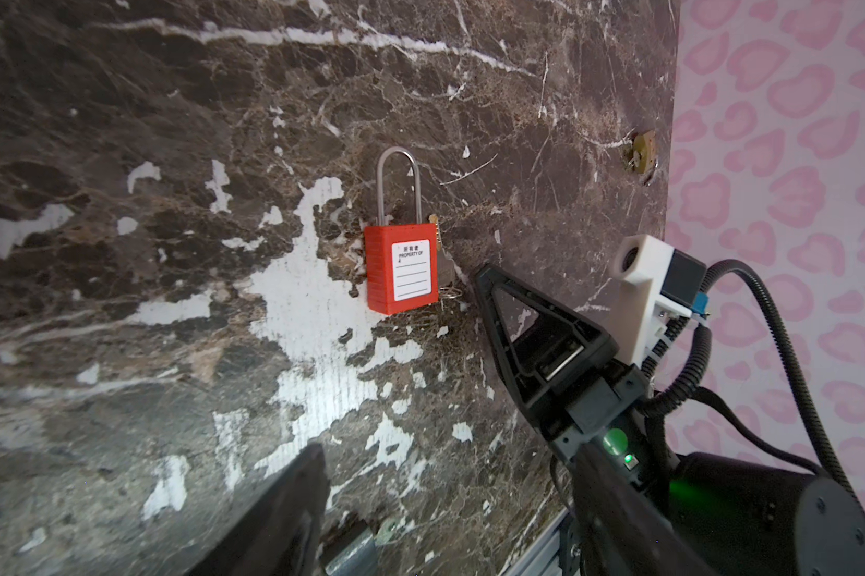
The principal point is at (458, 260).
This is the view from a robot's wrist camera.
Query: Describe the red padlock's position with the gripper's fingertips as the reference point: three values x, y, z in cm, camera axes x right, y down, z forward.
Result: [-2.3, -4.5, 10.0]
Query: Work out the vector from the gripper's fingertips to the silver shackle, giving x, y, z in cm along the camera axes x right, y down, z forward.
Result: [-2.8, -11.0, 10.1]
